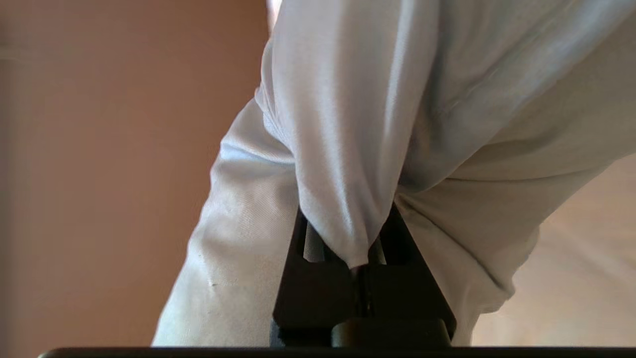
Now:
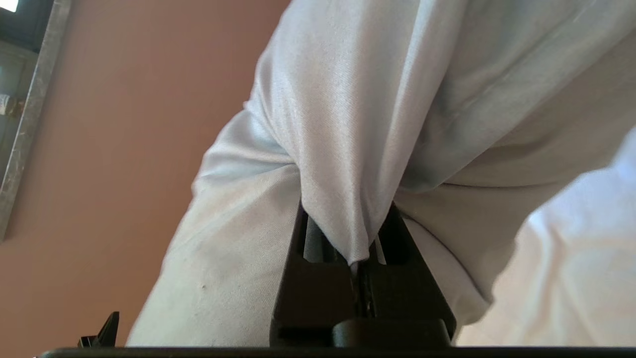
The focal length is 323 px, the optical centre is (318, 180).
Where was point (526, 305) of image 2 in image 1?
out of view
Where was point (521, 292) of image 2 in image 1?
out of view
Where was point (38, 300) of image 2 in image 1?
out of view
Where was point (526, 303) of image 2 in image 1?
out of view
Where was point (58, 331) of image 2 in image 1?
out of view
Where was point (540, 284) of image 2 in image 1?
out of view
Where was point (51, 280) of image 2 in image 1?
out of view
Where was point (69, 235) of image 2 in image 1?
out of view
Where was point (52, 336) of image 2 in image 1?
out of view
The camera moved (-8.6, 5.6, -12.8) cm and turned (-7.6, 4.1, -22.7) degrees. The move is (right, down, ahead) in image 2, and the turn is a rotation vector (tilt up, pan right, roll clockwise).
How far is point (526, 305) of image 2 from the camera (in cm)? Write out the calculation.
In image 1: out of view, so can't triangulate
Depth by eye ≈ 41.2 cm
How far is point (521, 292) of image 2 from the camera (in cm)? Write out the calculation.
In image 1: out of view, so can't triangulate
Depth by eye ≈ 42.0 cm
